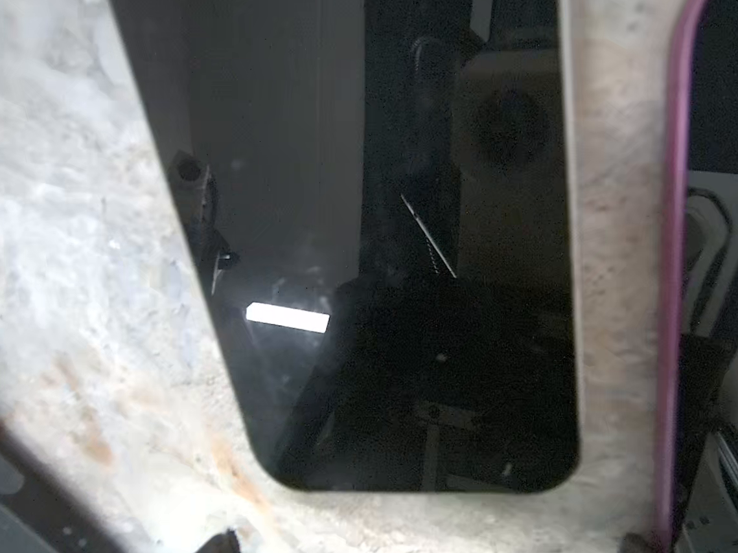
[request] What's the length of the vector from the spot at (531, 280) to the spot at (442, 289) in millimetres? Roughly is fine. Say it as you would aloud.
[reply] seventeen millimetres
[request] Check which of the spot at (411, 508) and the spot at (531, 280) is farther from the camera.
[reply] the spot at (411, 508)
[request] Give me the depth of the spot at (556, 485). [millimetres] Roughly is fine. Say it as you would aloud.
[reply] eighty-five millimetres
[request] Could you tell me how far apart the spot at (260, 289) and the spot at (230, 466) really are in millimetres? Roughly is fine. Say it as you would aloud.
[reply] forty-six millimetres
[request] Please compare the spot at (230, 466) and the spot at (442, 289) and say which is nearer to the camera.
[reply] the spot at (442, 289)
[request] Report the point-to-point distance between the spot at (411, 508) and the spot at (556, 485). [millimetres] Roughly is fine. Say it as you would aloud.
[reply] thirty-four millimetres
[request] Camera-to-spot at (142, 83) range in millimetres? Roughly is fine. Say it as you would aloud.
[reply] ninety-one millimetres
